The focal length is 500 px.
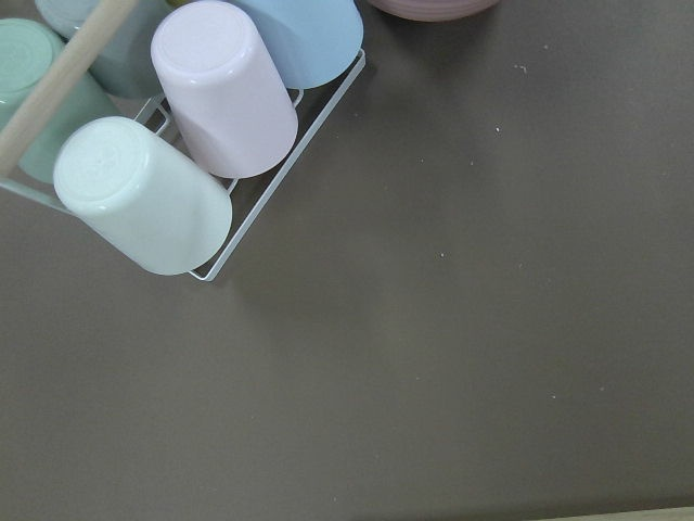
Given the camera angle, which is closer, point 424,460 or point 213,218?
point 213,218

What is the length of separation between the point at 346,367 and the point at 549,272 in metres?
0.17

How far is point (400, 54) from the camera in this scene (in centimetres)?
42.1

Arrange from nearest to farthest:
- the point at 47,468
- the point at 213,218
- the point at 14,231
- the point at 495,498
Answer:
the point at 213,218 < the point at 495,498 < the point at 47,468 < the point at 14,231

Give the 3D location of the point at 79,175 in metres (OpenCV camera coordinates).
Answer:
(-0.137, -0.045, 0.259)

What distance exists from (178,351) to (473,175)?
276 mm

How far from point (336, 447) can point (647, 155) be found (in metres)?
0.33

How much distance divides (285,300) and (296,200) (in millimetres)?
82

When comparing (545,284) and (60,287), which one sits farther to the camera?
(60,287)

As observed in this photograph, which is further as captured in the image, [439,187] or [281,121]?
[439,187]

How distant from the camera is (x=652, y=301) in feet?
1.24

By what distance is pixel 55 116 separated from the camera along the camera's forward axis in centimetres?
29.7

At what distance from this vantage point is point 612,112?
40.0 cm

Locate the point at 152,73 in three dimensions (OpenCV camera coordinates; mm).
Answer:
(-125, -122, 323)

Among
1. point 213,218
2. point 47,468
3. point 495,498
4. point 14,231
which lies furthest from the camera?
point 14,231

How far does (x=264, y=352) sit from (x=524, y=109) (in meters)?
0.28

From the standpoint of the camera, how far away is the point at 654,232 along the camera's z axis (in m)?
0.39

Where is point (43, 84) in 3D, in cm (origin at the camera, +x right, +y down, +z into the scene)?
(-15.6, -9.2, 25.9)

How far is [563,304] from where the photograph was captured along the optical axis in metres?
0.39

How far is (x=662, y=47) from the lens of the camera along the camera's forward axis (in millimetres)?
403

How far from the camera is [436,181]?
1.330 feet

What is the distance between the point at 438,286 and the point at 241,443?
0.20m

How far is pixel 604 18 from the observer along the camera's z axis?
410 millimetres
